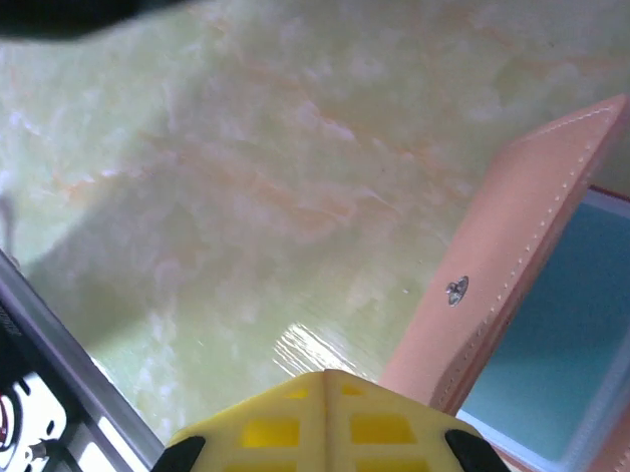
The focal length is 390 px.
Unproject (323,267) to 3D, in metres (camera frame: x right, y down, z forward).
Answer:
(0.004, 0.014, 0.182)

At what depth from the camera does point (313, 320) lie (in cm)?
18.2

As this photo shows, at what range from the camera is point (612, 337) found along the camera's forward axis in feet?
0.43

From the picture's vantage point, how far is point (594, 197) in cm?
13.8

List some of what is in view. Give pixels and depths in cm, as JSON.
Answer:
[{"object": "teal credit card", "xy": [555, 337], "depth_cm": 13.8}]

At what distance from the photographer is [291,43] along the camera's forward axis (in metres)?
0.20

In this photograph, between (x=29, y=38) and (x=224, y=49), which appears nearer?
(x=29, y=38)

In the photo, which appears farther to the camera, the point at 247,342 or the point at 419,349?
the point at 247,342

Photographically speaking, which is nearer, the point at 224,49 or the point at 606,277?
the point at 606,277

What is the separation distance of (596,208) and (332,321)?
0.11 meters

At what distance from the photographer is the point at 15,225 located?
285 mm

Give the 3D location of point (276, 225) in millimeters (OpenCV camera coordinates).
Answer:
(-19, -5, 194)

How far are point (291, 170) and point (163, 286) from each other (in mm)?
100

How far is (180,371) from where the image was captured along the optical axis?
0.21m

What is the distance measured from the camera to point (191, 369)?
20.9 cm

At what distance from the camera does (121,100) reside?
0.812ft

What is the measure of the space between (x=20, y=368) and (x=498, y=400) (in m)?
0.28

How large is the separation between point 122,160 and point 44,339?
134 mm
